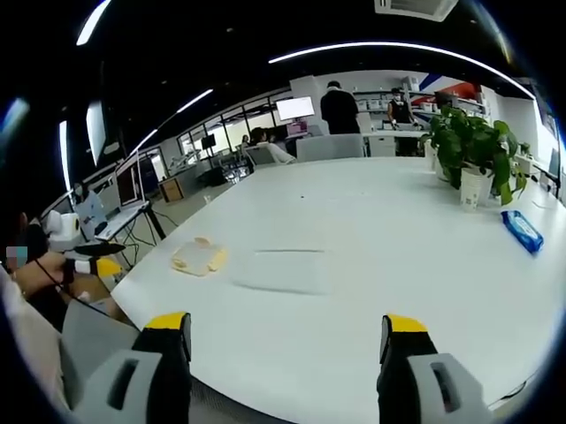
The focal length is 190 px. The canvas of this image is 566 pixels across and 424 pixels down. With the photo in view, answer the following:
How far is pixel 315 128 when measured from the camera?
12.723 feet

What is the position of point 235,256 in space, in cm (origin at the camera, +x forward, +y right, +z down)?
(42.7, -11.5, 7.1)

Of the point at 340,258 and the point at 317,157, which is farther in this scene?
the point at 317,157

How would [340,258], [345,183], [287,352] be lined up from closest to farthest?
[287,352] < [340,258] < [345,183]

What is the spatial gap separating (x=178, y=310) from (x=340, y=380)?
31.8cm

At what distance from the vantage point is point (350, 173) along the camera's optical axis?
782 millimetres

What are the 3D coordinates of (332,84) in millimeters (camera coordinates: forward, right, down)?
(1891, 638, -1900)

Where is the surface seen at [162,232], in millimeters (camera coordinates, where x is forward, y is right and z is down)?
(865, -668, 34)

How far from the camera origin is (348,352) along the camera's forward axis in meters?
0.185

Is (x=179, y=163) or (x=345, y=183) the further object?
(x=179, y=163)

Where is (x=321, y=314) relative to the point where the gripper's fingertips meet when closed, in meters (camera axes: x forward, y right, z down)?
(0.121, 0.043, 0.073)

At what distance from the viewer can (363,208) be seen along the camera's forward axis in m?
0.485

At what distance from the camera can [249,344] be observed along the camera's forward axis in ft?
0.739

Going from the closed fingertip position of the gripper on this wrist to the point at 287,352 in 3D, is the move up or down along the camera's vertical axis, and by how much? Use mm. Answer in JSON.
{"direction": "down", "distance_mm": 111}

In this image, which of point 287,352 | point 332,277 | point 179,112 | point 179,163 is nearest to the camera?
point 287,352

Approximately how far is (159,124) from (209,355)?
5.877m

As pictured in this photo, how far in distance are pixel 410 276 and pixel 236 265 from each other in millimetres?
349

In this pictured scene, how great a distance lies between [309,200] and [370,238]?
0.937ft

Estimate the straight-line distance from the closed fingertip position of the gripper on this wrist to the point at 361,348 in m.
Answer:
0.143

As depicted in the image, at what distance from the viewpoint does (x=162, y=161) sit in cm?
495.9

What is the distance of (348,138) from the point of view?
1026mm

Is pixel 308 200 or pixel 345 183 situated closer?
pixel 308 200

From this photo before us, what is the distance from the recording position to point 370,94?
352.7 cm

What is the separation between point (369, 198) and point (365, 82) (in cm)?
503.1

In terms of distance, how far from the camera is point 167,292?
0.356 metres

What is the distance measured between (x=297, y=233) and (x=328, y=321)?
0.249m

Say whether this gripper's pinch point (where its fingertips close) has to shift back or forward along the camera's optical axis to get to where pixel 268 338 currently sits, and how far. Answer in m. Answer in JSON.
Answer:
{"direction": "forward", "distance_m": 0.102}
